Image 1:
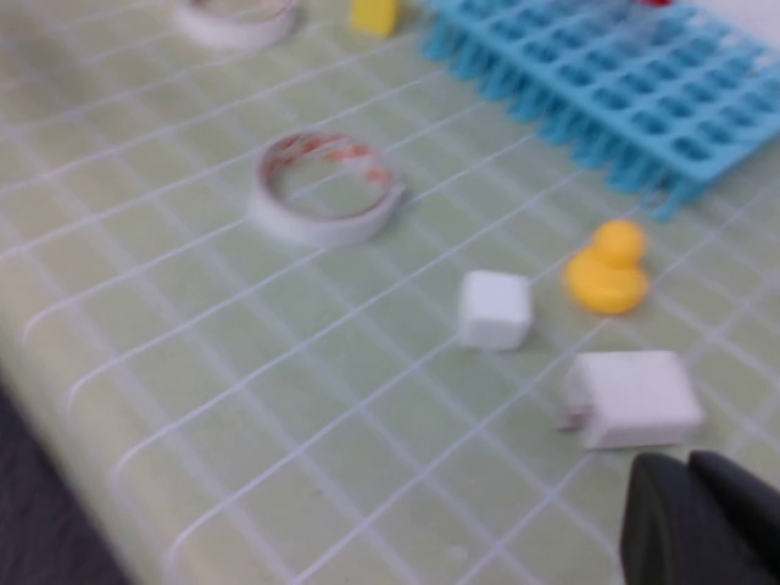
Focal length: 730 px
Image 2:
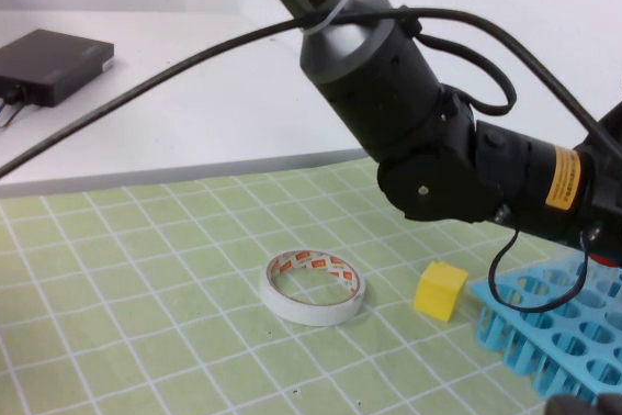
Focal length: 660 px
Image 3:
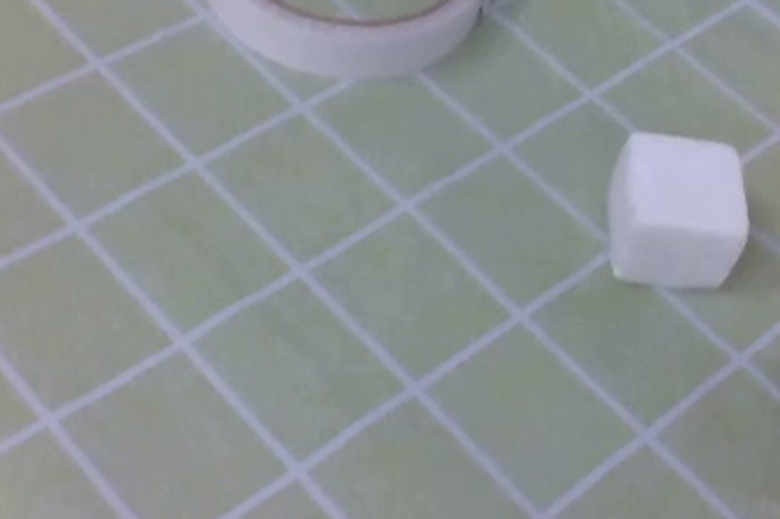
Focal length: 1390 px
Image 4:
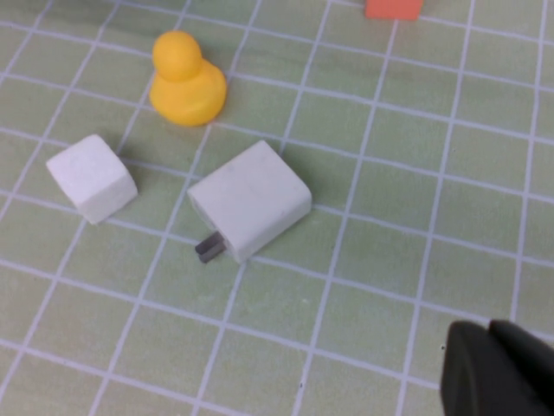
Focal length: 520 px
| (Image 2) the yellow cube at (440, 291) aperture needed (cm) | 3.6 |
